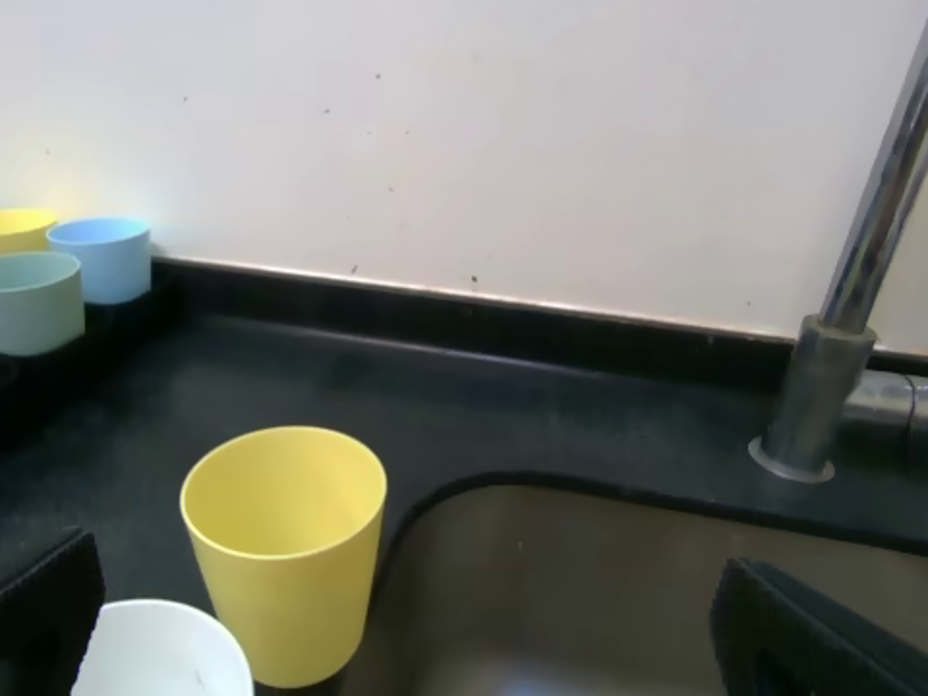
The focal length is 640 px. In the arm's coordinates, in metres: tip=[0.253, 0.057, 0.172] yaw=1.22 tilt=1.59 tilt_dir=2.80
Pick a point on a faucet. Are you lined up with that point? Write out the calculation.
Faucet: at (874, 290)
Where the gripper would land if lowered vertically: below the picture
Gap right in the picture ≈ 0.243 m
Gap up in the picture ≈ 0.247 m
Picture right, in the arm's axes = (cos(yaw), sin(yaw)) = (cos(1.22), sin(1.22)) = (0.344, 0.939)
Picture up, in the arm's axes = (-sin(yaw), cos(yaw)) = (-0.939, 0.344)
Move = gap right · picture right + gap up · picture up = 0.243 · (0.344, 0.939) + 0.247 · (-0.939, 0.344) = (-0.148, 0.313) m
Target = tip + move = (0.253, 0.057) + (-0.148, 0.313) = (0.105, 0.370) m
Distance to move = √((-0.148)² + 0.313²) = 0.346 m
Lined up (within 0.02 m)? 0.346 ≥ 0.02, so no
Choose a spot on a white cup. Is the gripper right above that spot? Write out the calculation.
White cup: at (169, 648)
Where the gripper would land if lowered vertically: below the picture
Gap right in the picture ≈ -0.089 m
Gap up in the picture ≈ 0.084 m
Picture right, in the arm's axes = (cos(yaw), sin(yaw)) = (cos(1.22), sin(1.22)) = (0.344, 0.939)
Picture up, in the arm's axes = (-sin(yaw), cos(yaw)) = (-0.939, 0.344)
Move = gap right · picture right + gap up · picture up = -0.089 · (0.344, 0.939) + 0.084 · (-0.939, 0.344) = (-0.109, -0.055) m
Target = tip + move = (0.253, 0.057) + (-0.109, -0.055) = (0.144, 0.002) m
Distance to move = √((-0.109)² + (-0.055)²) = 0.122 m
Lined up (within 0.02 m)? 0.122 ≥ 0.02, so no
